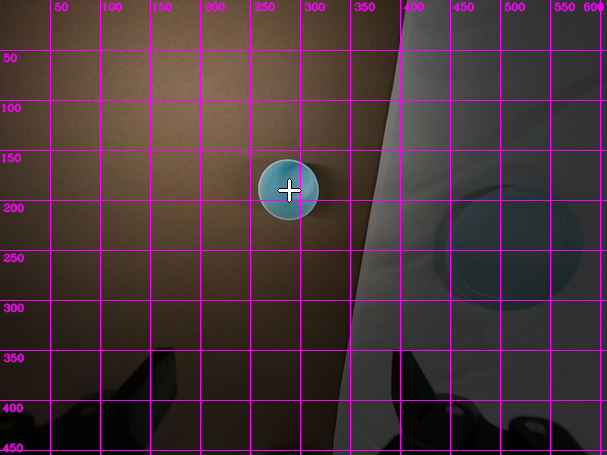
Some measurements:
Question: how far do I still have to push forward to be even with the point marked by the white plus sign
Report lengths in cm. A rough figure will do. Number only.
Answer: 37

